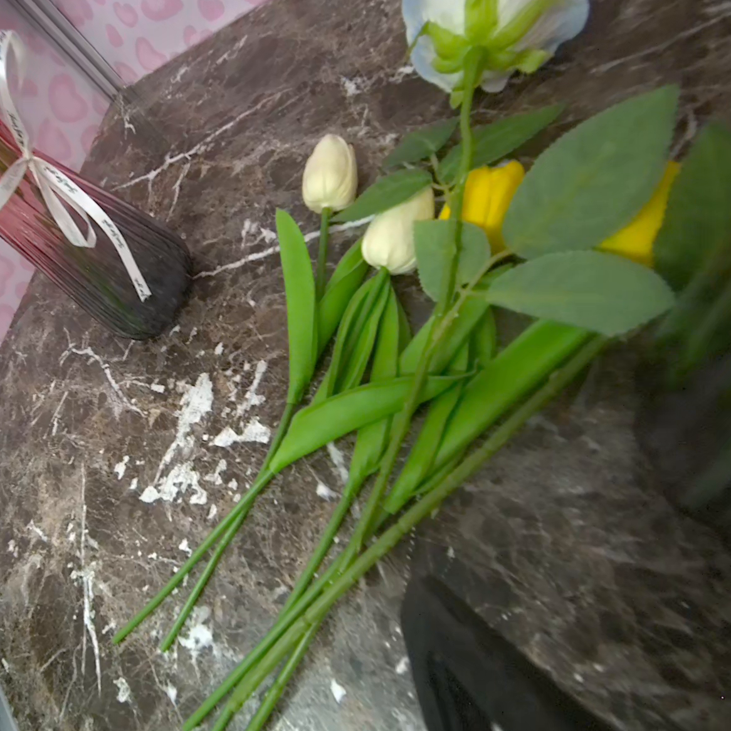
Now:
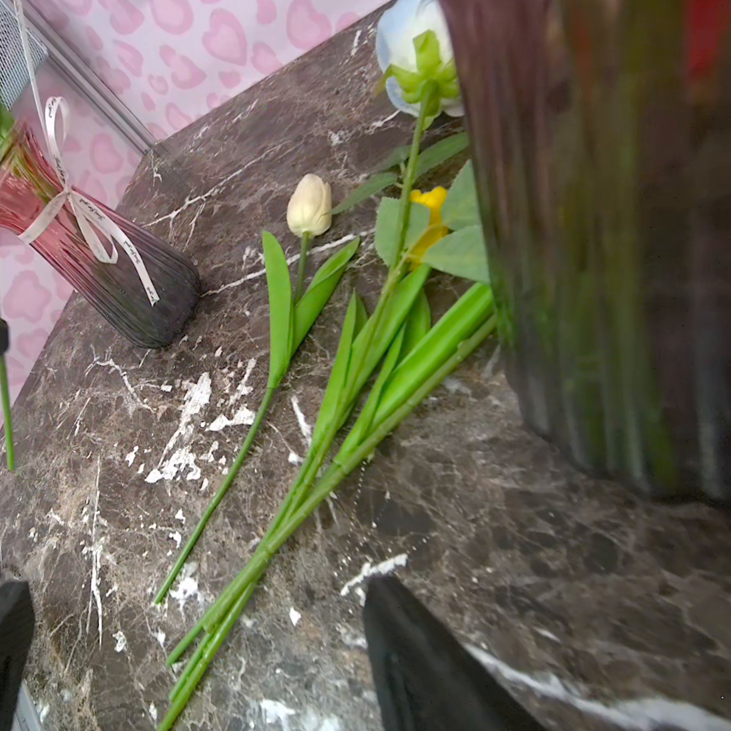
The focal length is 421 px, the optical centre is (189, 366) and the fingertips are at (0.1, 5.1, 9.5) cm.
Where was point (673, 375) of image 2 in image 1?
out of view
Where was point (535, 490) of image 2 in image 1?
[658, 569]
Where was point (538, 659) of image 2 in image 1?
out of view
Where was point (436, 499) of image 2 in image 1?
[517, 565]
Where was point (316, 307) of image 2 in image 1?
[342, 302]
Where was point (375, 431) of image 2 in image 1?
[439, 476]
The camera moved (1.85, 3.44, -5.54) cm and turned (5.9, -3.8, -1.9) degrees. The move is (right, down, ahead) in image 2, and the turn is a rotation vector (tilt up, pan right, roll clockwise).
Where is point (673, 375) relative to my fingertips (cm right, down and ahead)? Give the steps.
In image 1: out of view, so can't triangulate
Depth by eye ≈ 10.6 cm
Right of the camera = (x - centre x) · depth / focal length = (673 - 189) · 10.6 / 421 = 12.2 cm
Down from the camera = (y - centre y) · depth / focal length = (375 - 366) · 10.6 / 421 = 0.2 cm
From the fingertips = (right, down, depth) - fingertips = (12.2, 0.2, 10.6) - (0.1, 5.1, 9.5) = (12.1, -4.9, 1.1) cm
Between the fingers? no
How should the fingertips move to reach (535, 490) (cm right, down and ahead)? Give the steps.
In image 1: (658, 569)
Lens distortion: small
Without the rotation = (658, 569) rotated by (-5.9, 3.8, 1.9) degrees = (751, 665)
Disparity in x = 751 - 535 = 216 px
Pixels from centre = 751 - 189 = 562 px
Depth = (focal length · move right - pixels from centre · move ahead) / disparity = (421 · 1.85 - 562 · (-5.54)) / 216 = (778.85 - (-3113.48)) / 216 = 3892.33 / 216 = 18.0 cm
Right of the camera ≈ 14.8 cm
Down from the camera ≈ 5.0 cm
From the fingertips = (right, down, depth) - fingertips = (14.8, 5.0, 18.0) - (0.1, 5.1, 9.5) = (14.7, -0.1, 8.5) cm
Between the fingers? no
